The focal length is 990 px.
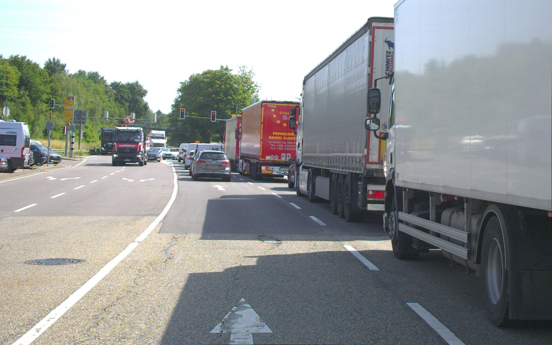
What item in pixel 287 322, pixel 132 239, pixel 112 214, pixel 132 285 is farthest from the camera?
pixel 112 214

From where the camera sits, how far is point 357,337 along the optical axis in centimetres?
817

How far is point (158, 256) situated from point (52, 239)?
9.97 ft

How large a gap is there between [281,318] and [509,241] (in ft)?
7.21

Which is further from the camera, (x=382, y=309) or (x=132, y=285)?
(x=132, y=285)

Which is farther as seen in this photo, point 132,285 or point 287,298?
point 132,285

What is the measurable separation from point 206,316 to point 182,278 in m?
2.71

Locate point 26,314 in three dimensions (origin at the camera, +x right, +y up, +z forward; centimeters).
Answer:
(-229, -134, 912)

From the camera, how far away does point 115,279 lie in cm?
1165

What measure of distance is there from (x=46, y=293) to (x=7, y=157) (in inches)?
1413

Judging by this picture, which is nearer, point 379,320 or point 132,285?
point 379,320

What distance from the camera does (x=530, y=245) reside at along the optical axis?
8.23 metres

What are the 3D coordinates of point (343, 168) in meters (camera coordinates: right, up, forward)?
(1.63, 0.02, 23.15)

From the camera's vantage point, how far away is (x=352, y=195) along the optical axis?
22.1 metres

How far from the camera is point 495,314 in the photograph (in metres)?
8.96

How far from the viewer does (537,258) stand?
814cm

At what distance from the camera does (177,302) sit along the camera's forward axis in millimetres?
9908

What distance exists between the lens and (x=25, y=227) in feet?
63.1

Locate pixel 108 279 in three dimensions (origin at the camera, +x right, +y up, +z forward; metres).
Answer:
(-1.95, -1.29, 11.63)

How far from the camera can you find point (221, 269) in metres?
12.9

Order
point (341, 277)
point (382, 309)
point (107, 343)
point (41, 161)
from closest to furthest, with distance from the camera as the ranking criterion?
point (107, 343) < point (382, 309) < point (341, 277) < point (41, 161)

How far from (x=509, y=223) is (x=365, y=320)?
1.60 metres

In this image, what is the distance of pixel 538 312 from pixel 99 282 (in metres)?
5.34
